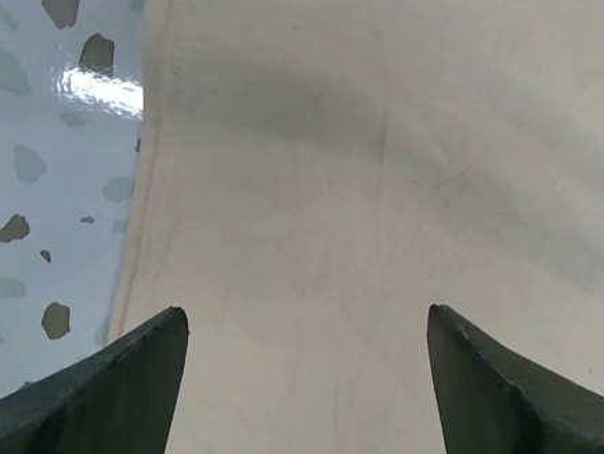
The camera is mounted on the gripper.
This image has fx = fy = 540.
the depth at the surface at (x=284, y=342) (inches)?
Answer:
10.4 inches
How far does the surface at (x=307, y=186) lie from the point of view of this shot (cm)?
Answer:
22.8 centimeters
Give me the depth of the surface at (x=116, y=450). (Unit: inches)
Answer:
3.9 inches
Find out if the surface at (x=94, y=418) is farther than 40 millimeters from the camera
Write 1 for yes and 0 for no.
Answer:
1
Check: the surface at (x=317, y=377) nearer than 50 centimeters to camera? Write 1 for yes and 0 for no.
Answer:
1
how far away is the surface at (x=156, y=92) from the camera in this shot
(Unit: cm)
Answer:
20.6 centimeters
